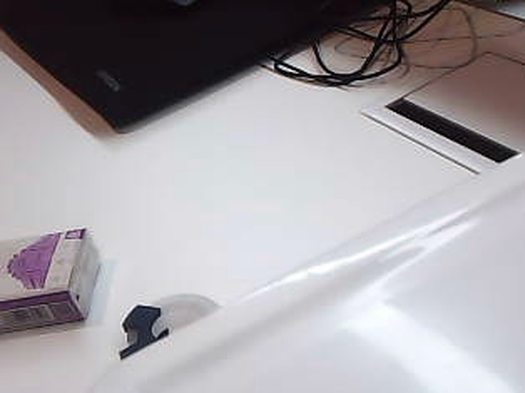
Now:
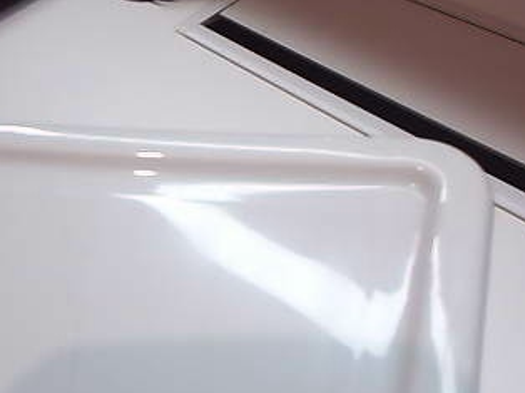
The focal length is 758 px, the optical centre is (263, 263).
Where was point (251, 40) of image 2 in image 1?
[435, 123]
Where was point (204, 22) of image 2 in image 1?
[389, 105]
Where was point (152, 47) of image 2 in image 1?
[338, 126]
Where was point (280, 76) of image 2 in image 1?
[464, 155]
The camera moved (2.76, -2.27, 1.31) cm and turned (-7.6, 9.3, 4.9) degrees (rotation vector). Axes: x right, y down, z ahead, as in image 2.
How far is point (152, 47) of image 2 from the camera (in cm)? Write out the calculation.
Match in image 1: (338, 126)
Lens distortion: small
Without the rotation = (338, 126) rotated by (7.6, -9.3, -4.9) degrees = (198, 18)
Parallax in x = 198 - 152 = 46 px
Pixels from centre = 198 - 263 = -65 px
Depth = (focal length * move right - pixels from centre * move ahead) / parallax = (758 * 2.76 - (-65) * 1.31) / 46 = (2092.08 - (-85.15)) / 46 = 2177.23 / 46 = 47.3 cm
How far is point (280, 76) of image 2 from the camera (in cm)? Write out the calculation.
Match in image 1: (464, 155)
Lens distortion: small
Without the rotation = (464, 155) rotated by (7.6, -9.3, -4.9) degrees = (326, 43)
Parallax in x = 326 - 280 = 46 px
Pixels from centre = 326 - 263 = 63 px
Depth = (focal length * move right - pixels from centre * move ahead) / parallax = (758 * 2.76 - 63 * 1.31) / 46 = (2092.08 - 82.53) / 46 = 2009.55 / 46 = 43.7 cm
